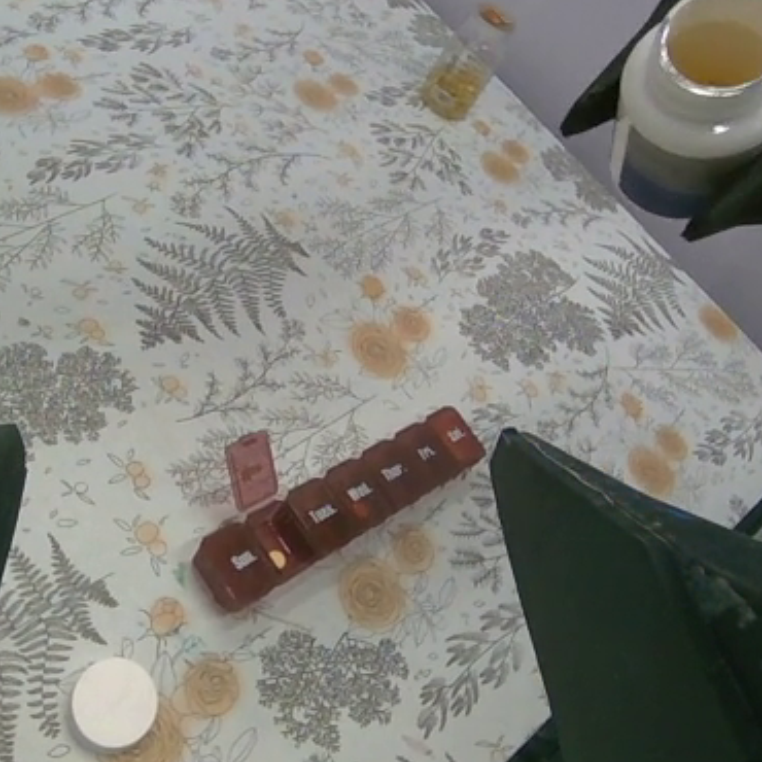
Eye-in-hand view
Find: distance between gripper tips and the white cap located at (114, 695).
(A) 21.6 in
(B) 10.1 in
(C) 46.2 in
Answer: (B) 10.1 in
